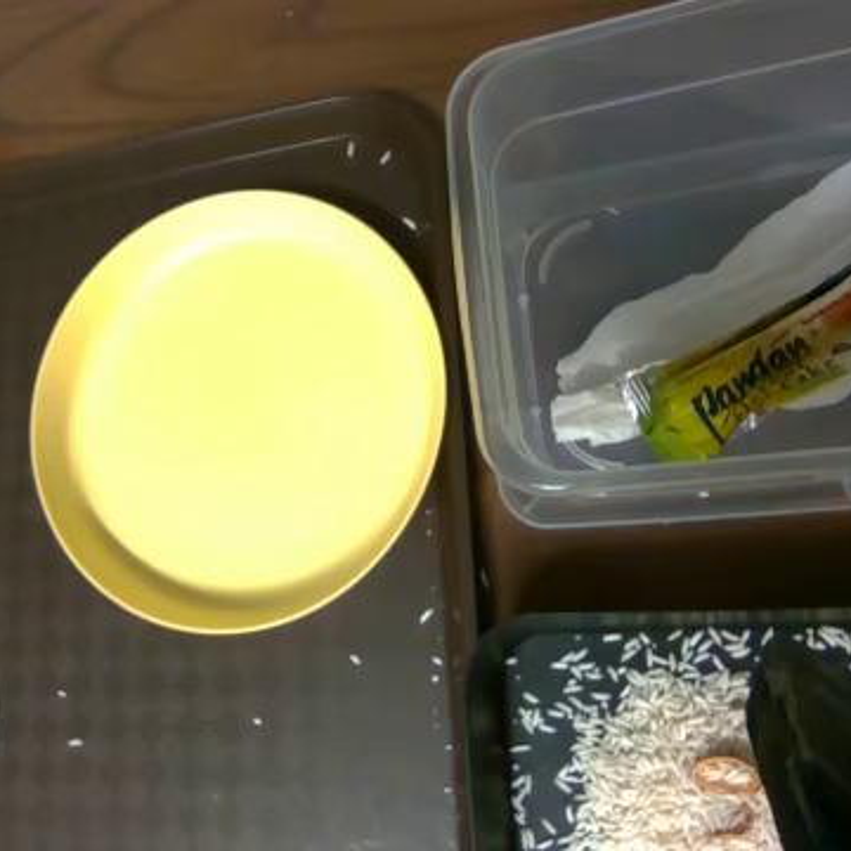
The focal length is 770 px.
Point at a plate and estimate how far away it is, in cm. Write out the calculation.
Position in the image: (239, 393)
Edge pixels: (238, 192), (238, 632)
Apparent span = 632 - 192 = 440 px
Actual span ≈ 18.7 cm
Distance = focal length * actual span / apparent span = 770 * 18.7 / 440 = 32.7 cm
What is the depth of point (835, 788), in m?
0.080
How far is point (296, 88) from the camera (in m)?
0.362
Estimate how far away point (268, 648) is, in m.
0.310
